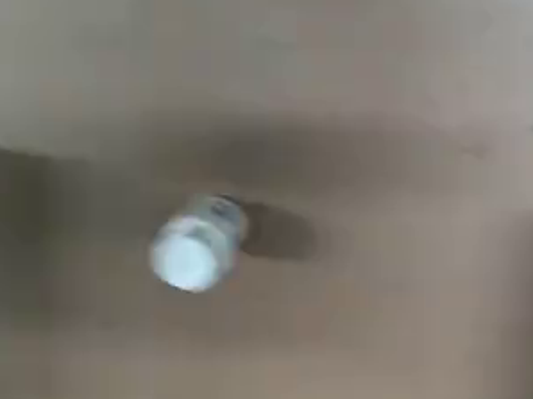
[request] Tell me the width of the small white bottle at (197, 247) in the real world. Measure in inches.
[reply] 1.5
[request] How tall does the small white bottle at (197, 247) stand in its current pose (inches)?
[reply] 2.4
